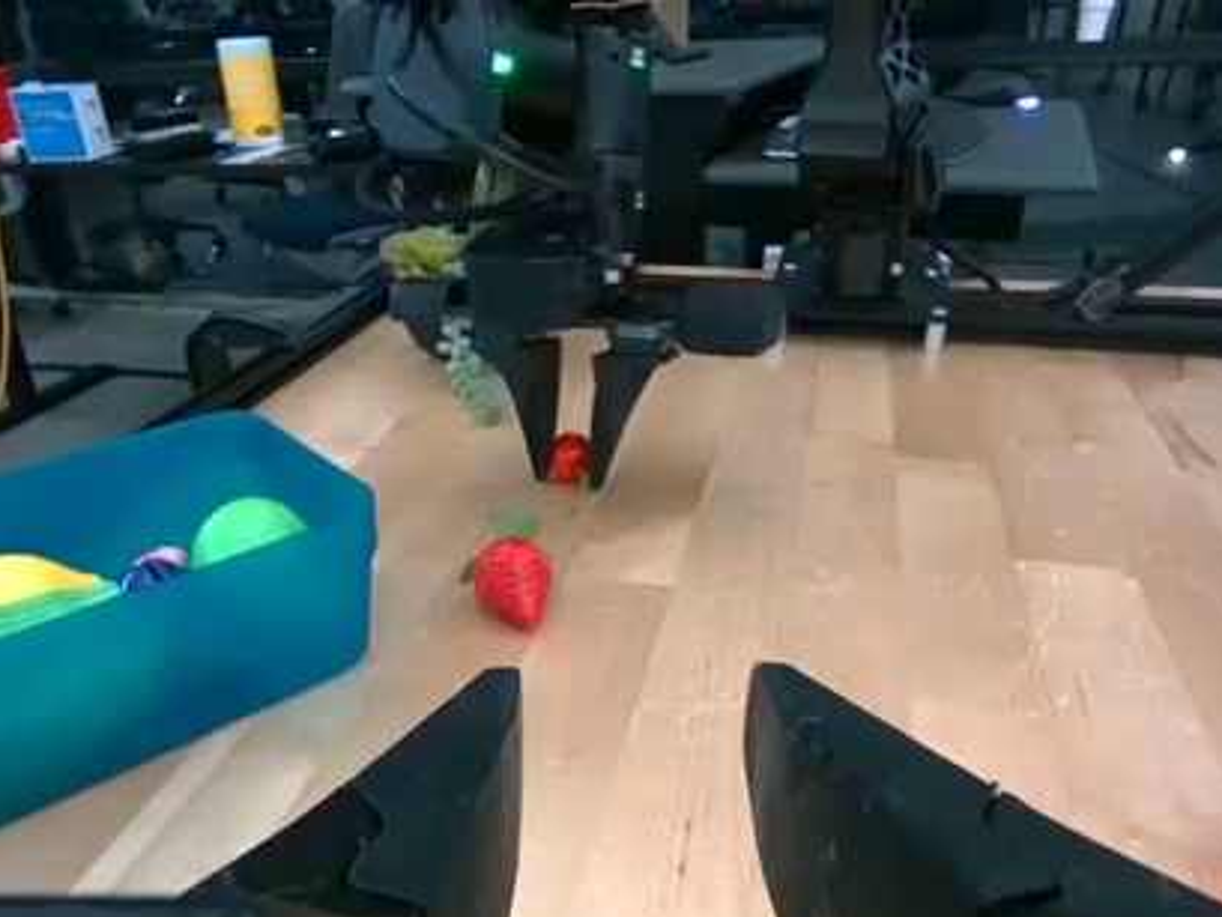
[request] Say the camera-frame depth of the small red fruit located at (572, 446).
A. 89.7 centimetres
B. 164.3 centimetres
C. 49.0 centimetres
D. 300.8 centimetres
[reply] C
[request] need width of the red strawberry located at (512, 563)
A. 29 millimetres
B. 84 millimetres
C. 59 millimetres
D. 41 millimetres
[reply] A
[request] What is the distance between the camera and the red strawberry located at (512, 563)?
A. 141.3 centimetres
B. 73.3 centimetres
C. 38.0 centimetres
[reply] C
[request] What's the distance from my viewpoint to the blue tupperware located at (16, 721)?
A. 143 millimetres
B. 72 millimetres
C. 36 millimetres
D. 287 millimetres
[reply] D
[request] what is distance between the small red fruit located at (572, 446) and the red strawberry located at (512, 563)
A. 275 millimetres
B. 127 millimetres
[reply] B
